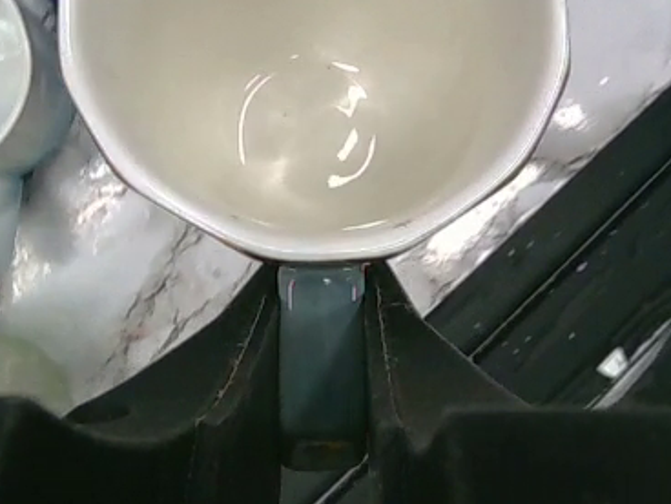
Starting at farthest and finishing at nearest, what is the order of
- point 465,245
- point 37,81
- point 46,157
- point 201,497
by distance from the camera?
point 465,245, point 46,157, point 37,81, point 201,497

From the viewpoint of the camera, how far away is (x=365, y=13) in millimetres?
140

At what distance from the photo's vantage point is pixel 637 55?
14.86 inches

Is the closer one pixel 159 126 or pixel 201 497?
pixel 201 497

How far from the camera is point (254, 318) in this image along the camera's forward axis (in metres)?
0.110

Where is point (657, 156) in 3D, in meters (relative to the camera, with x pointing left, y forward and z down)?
(-0.178, 0.384, -0.053)

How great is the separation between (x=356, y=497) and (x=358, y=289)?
0.917 ft

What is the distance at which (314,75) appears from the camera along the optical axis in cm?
14.6

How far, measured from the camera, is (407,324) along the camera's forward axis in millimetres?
107

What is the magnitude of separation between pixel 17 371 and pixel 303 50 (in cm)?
23.1

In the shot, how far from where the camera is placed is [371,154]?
14.5cm

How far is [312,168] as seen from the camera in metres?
0.146

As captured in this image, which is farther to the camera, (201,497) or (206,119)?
(206,119)

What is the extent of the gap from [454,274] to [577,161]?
0.297ft

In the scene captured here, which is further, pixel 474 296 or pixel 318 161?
pixel 474 296

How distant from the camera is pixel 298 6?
0.140 meters

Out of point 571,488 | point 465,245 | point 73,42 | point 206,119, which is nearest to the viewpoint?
point 571,488

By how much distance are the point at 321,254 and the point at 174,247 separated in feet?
0.843

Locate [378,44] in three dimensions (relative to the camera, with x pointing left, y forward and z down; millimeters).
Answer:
(-9, 143, -42)

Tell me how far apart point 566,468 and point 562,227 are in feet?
1.197

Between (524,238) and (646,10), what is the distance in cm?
14.4

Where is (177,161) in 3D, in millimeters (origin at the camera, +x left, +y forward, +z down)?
(27, 123, -16)

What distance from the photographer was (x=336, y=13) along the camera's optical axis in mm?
141
